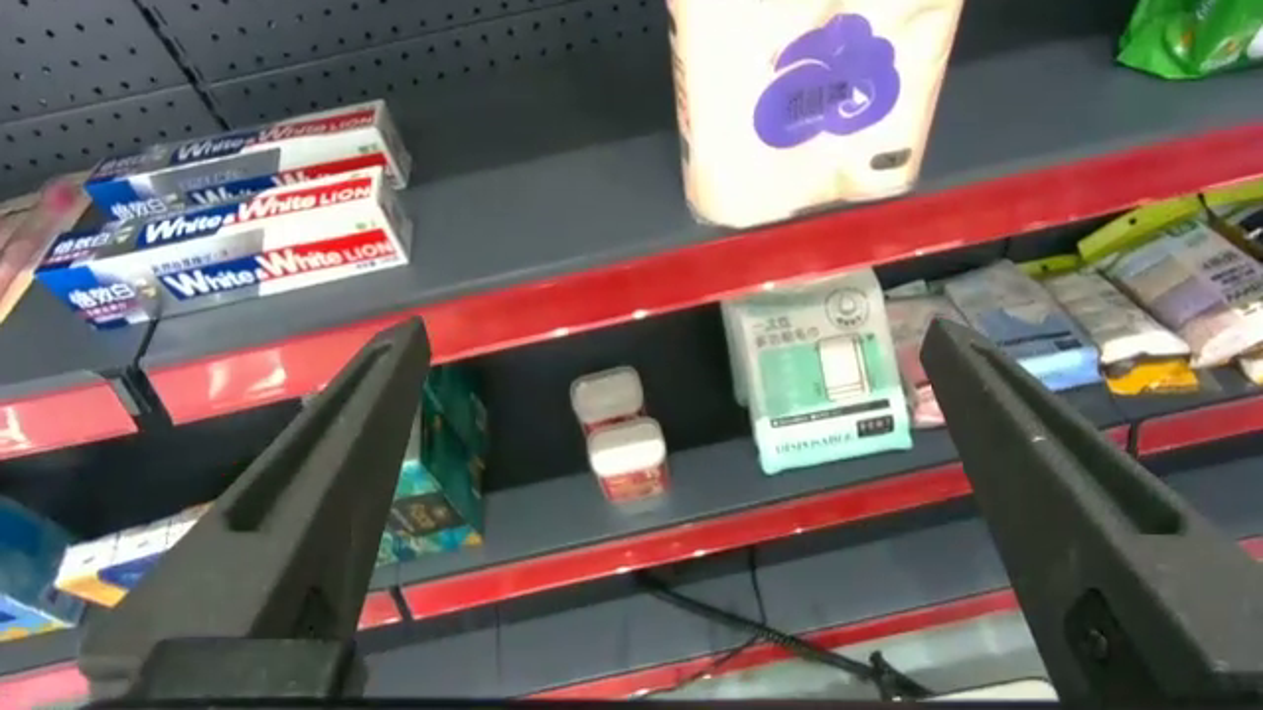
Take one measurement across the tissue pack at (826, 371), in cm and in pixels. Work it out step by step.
True size ≈ 16.9 cm
Endpoints: (746, 390), (892, 357)
Size in the image = √((892 − 746)² + (390 − 357)²) = 150 px
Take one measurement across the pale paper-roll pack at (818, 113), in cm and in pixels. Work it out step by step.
True size ≈ 14.9 cm
Endpoints: (677, 113), (932, 113)
Size in the image = 932 − 677 = 255 px
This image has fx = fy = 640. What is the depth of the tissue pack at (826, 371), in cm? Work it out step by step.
Depth = focal length × true size ÷ size in the image = 640 × 16.9 ÷ 150 = 72.1 cm
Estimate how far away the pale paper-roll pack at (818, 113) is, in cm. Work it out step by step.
Depth = focal length × true size ÷ size in the image = 640 × 14.9 ÷ 255 = 37.4 cm
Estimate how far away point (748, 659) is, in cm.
94.5
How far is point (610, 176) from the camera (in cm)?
46.9
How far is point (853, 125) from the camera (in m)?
0.373
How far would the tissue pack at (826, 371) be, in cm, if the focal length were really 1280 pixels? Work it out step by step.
Depth = focal length × true size ÷ size in the image = 1280 × 16.9 ÷ 150 = 144.2 cm
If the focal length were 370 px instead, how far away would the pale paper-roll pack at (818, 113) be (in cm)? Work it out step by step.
Depth = focal length × true size ÷ size in the image = 370 × 14.9 ÷ 255 = 21.6 cm
